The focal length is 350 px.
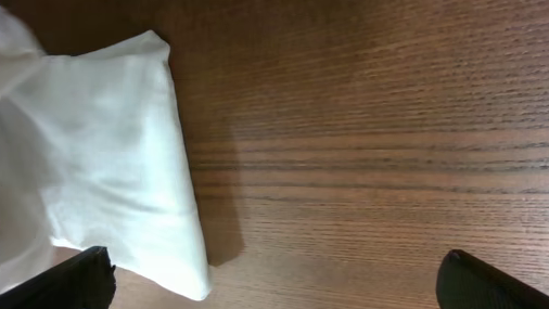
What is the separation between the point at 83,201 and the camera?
0.238 m

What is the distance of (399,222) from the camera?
17.4 centimetres

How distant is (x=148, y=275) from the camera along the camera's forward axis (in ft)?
0.774

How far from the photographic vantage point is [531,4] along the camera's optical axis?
4.76 inches

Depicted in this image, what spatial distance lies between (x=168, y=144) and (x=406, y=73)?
0.130 metres

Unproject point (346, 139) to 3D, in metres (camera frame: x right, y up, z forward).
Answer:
(0.035, 0.007, 0.169)

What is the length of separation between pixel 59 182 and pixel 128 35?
0.115m

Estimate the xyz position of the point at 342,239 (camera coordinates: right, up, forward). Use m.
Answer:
(0.037, -0.046, 0.192)

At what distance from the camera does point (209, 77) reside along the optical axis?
0.613ft

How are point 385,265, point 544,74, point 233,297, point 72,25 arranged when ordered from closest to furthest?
1. point 544,74
2. point 385,265
3. point 72,25
4. point 233,297

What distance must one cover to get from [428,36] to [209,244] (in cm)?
18.0

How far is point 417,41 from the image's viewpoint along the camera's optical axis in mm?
140

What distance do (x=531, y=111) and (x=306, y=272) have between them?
14.2cm

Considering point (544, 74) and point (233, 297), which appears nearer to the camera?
point (544, 74)

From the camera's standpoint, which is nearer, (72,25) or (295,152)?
(295,152)

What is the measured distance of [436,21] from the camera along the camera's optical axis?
134mm

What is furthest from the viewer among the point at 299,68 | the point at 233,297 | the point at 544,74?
the point at 233,297

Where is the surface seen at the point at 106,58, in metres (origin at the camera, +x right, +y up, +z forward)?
(-0.096, 0.055, 0.199)

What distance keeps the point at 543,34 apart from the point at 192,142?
17.3cm

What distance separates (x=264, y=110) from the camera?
181 mm

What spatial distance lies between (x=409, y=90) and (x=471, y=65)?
0.025m

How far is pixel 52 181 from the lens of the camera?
240 millimetres

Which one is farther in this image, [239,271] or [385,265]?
[239,271]
